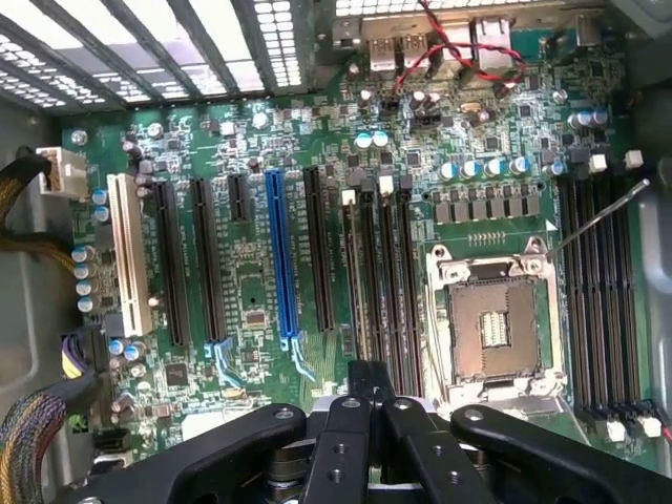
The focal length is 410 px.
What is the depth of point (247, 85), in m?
0.216
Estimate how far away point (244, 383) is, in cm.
23.5
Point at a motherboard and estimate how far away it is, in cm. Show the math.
Location: (269, 242)
Opposite edges: (77, 265), (638, 248)
Size in pixels = sqrt((638 - 77)**2 + (265 - 248)**2) = 561 px
Real size ~ 31.6 cm
Depth = focal length * real size / size in pixels = 410 * 31.6 / 561 = 23.1 cm
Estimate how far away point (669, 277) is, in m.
0.227
